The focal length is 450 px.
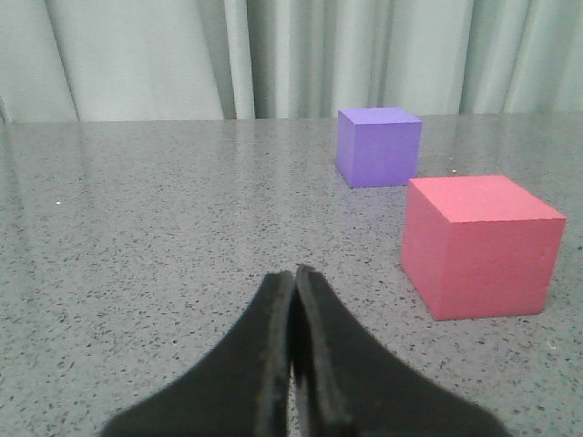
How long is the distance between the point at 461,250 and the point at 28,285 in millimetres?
247

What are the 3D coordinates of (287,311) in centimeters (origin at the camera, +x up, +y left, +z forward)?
(-2.5, 0.1, 9.7)

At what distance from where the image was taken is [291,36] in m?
0.615

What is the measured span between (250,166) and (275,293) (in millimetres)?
366

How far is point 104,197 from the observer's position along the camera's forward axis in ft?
1.275

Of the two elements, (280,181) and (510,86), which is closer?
(280,181)

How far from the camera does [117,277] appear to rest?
0.904 ft

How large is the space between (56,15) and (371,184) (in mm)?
463

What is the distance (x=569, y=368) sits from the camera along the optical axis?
209mm

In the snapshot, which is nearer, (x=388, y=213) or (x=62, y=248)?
(x=62, y=248)

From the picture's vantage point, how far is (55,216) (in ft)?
1.159

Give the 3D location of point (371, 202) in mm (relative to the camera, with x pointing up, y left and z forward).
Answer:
(-4, -67, 378)

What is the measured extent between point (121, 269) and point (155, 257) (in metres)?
0.023

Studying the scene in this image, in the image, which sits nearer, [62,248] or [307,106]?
[62,248]

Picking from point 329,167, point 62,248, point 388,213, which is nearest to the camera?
point 62,248

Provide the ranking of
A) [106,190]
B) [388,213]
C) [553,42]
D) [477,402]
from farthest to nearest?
[553,42] > [106,190] > [388,213] > [477,402]

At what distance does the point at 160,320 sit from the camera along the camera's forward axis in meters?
0.239

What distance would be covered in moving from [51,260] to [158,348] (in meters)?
0.121

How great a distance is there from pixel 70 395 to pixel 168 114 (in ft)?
1.603

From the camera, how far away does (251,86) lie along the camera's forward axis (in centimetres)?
64.2

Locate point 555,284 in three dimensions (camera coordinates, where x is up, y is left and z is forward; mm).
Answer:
(-52, -158, 270)

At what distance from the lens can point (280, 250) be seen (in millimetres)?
305

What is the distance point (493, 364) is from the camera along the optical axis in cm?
21.1
